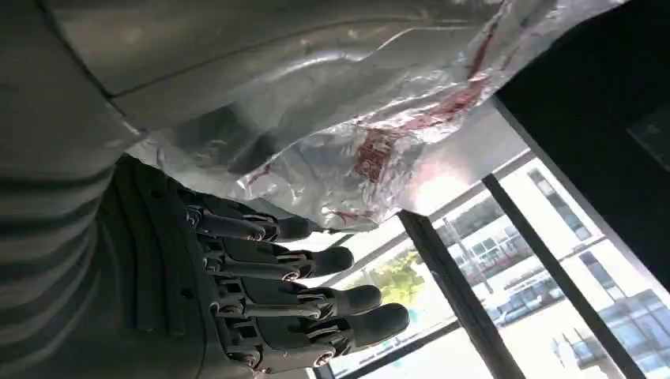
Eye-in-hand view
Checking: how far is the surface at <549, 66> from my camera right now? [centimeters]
approx. 30.1 cm
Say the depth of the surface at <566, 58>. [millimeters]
approx. 294 mm
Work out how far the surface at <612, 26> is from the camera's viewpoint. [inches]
approx. 11.0 in
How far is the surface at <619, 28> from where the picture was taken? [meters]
approx. 0.276 m
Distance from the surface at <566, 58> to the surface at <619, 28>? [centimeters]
approx. 4.0 cm
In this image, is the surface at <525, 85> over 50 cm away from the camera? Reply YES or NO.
NO
